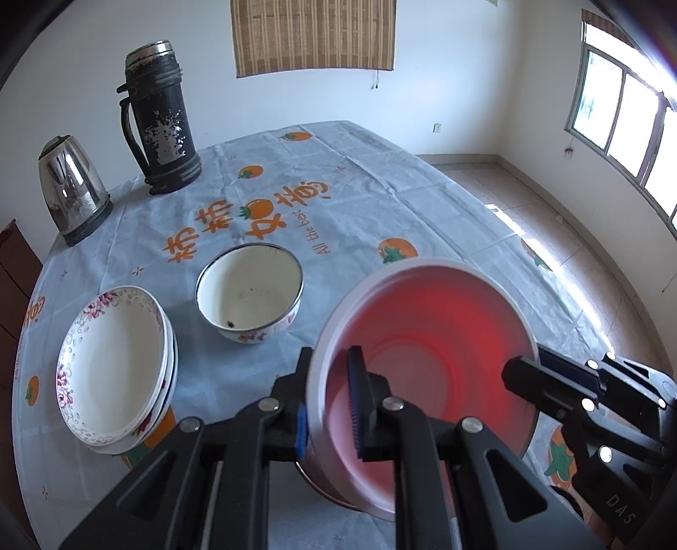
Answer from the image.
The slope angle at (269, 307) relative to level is 3°.
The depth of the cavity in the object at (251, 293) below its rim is 4.7 cm.
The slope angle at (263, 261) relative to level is 66°.
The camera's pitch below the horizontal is 49°.
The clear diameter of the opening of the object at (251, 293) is 10.0 cm.
